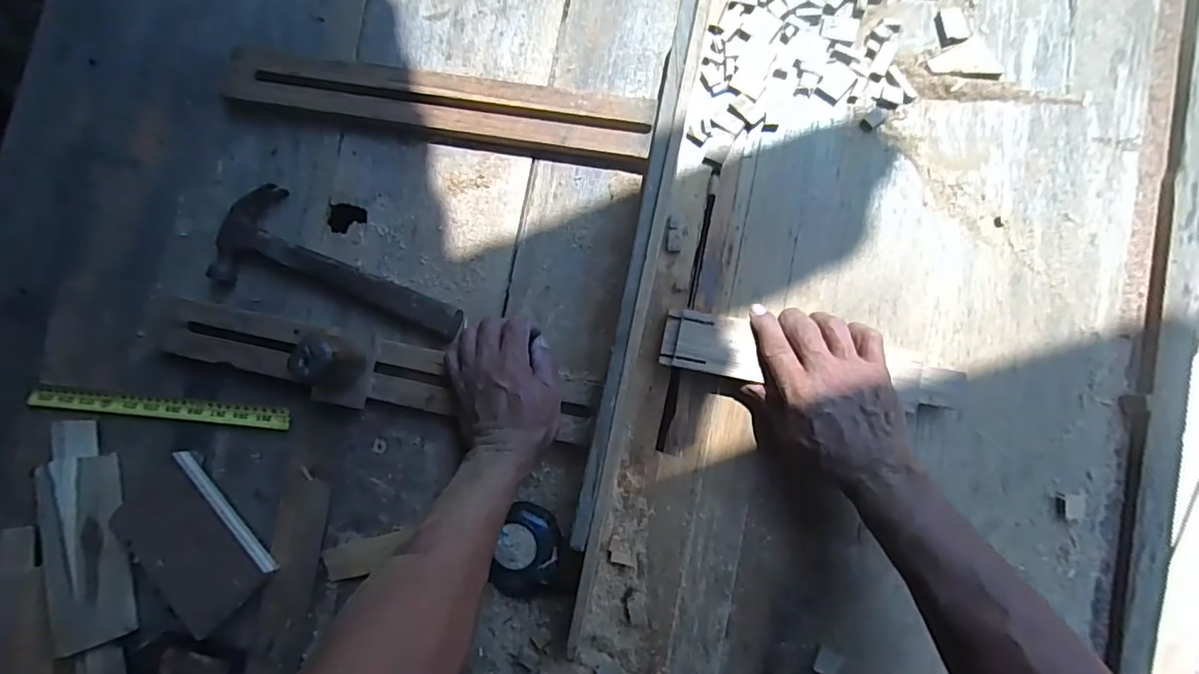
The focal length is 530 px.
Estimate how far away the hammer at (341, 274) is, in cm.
52.7
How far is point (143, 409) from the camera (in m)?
0.54
